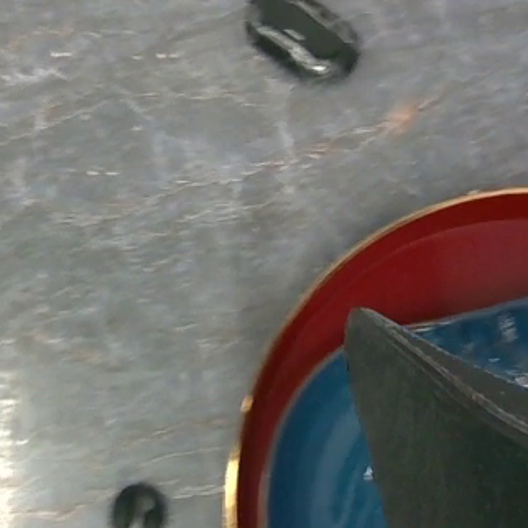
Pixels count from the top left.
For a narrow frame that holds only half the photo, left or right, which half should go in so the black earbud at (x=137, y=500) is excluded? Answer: right
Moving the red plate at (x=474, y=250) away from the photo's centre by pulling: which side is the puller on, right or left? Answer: right
